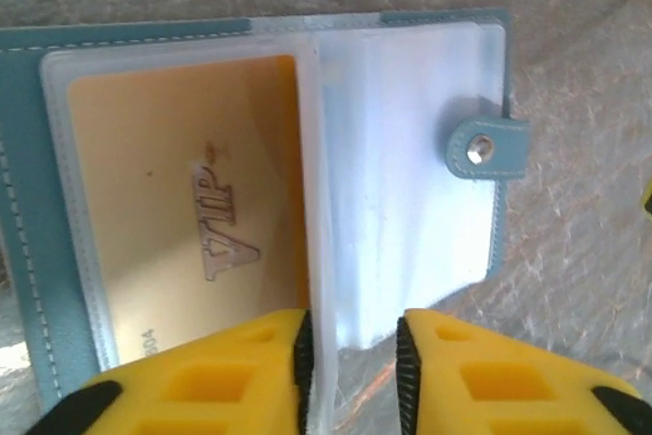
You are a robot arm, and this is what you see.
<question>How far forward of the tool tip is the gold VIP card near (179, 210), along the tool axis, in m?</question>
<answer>0.025m</answer>
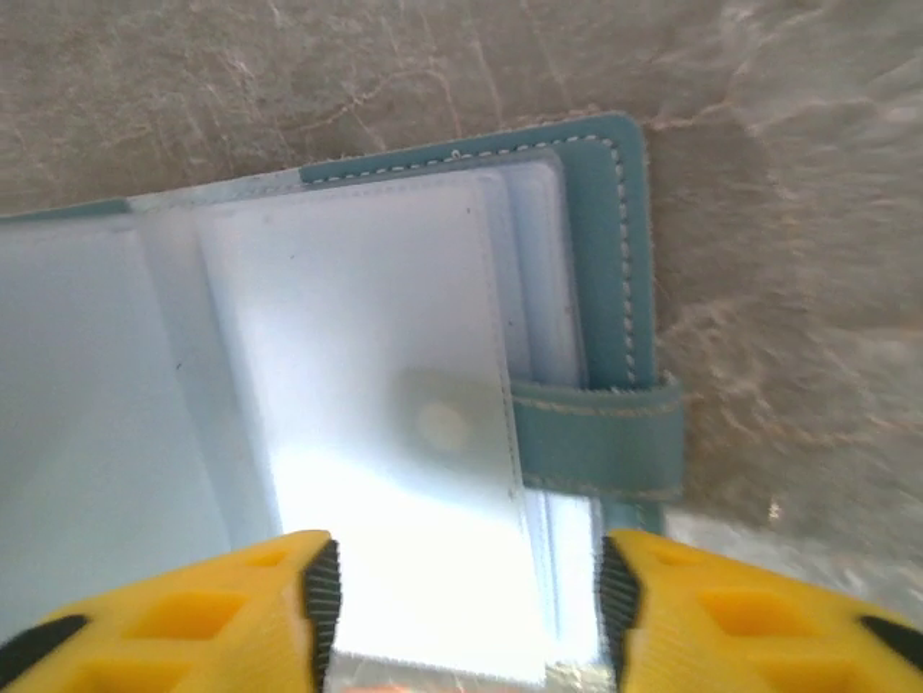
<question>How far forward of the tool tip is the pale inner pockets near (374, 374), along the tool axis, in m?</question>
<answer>0.020m</answer>
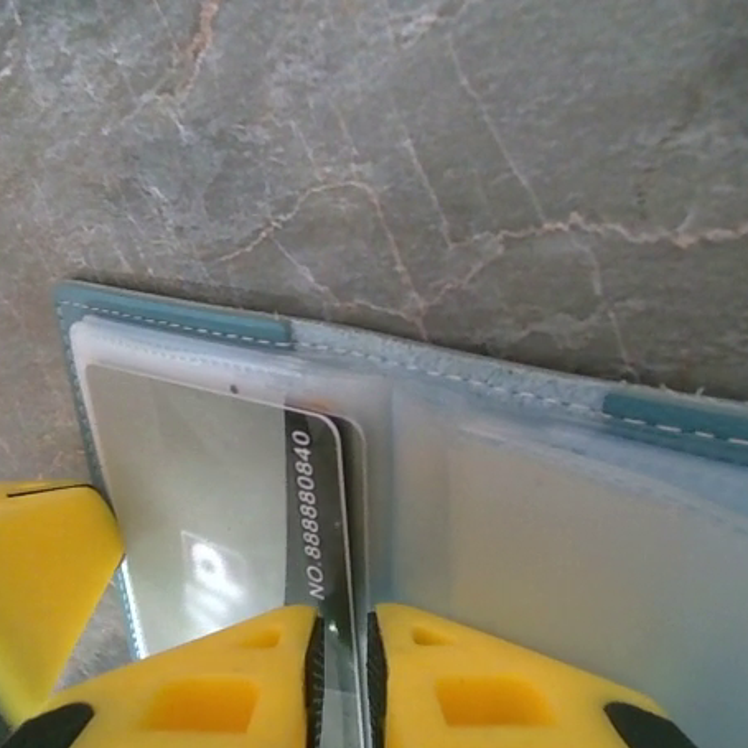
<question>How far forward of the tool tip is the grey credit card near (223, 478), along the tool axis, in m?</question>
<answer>0.020m</answer>
